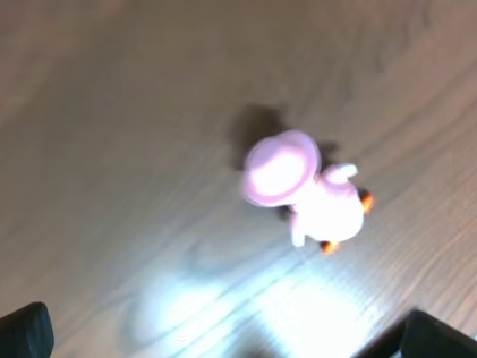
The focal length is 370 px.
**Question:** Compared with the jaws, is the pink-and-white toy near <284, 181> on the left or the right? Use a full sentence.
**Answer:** To grasp the pink-and-white toy near <284, 181>, the jaws have to slide right.

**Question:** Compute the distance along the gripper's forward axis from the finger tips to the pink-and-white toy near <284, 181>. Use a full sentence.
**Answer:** Along the tool axis, the pink-and-white toy near <284, 181> sits beyond the tool tip by 7.1 inches.

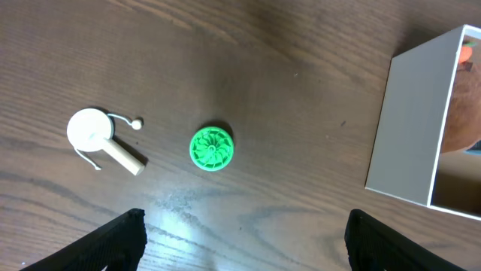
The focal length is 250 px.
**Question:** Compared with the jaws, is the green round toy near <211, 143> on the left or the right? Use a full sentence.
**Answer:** To grasp the green round toy near <211, 143>, the jaws have to slide left.

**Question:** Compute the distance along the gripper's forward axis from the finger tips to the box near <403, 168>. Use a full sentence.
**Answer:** Along the tool axis, the box near <403, 168> sits beyond the tool tip by 6.3 inches.

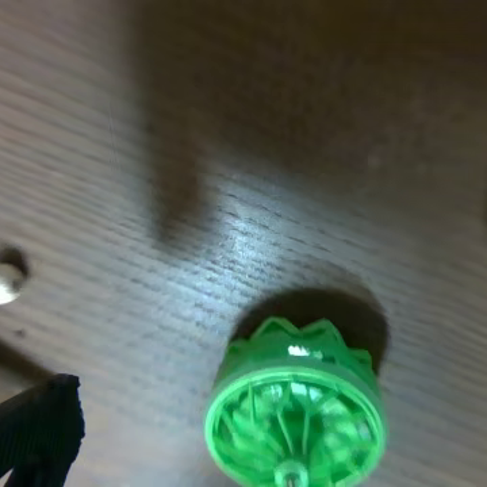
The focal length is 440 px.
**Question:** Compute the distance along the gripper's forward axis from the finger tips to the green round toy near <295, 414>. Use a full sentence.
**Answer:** Along the tool axis, the green round toy near <295, 414> sits beyond the tool tip by 0.6 inches.

